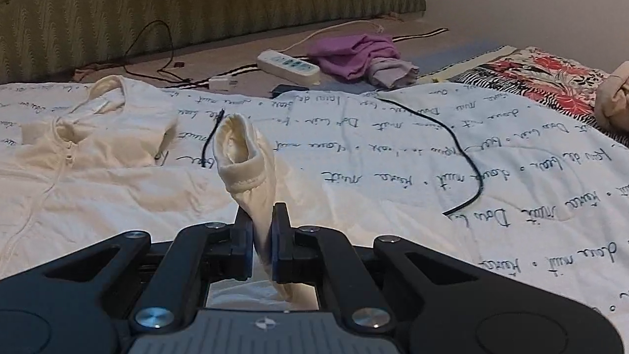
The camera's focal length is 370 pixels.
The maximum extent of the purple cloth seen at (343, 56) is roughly 0.209m.
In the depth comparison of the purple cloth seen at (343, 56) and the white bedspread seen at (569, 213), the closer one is the white bedspread.
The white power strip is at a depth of 0.840m.
